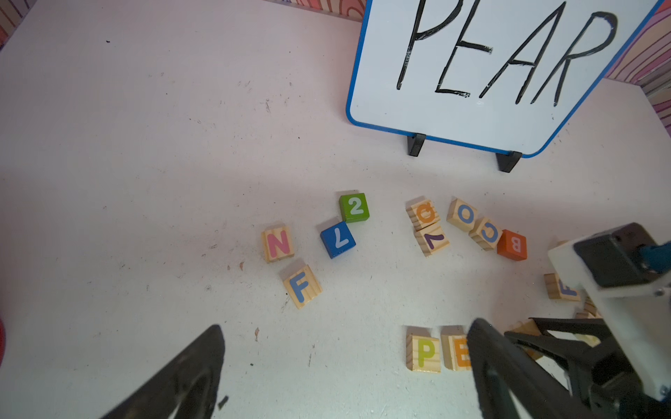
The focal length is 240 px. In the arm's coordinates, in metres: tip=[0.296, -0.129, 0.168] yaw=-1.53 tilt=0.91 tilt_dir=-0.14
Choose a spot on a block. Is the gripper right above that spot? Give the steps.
Block: pixel (423, 348)
Going straight down, the gripper lands at: (300, 326)
Error right in the picture ≈ 0.122 m
Error up in the picture ≈ -0.019 m
Picture right, in the arm's axes = (cos(yaw), sin(yaw)) = (cos(-1.53), sin(-1.53)) = (0.041, -0.999)
Picture up, in the arm's axes = (-sin(yaw), cos(yaw)) = (0.999, 0.041)
Move = error right · picture right + error up · picture up = 0.122 · (0.041, -0.999) + (-0.019) · (0.999, 0.041) = (-0.014, -0.123) m
New position = tip + move = (0.296, -0.129) + (-0.014, -0.123) = (0.282, -0.252) m
Distance to move = √((-0.014)² + (-0.123)²) = 0.124 m
Lined up (within 0.02 m)? 0.124 ≥ 0.02, so no
